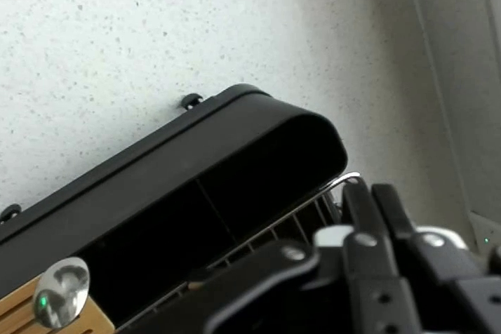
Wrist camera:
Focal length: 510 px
1. The spoon — how long is it? Roughly is fine.
approx. 4 centimetres
2. Tell me the width of the spoon in the real world. Roughly is fine.
approx. 3 centimetres
3. The holder is how far from the camera? Roughly is fine.
approx. 37 centimetres
4. At what distance from the camera does the spoon appear? Roughly is fine.
approx. 29 centimetres
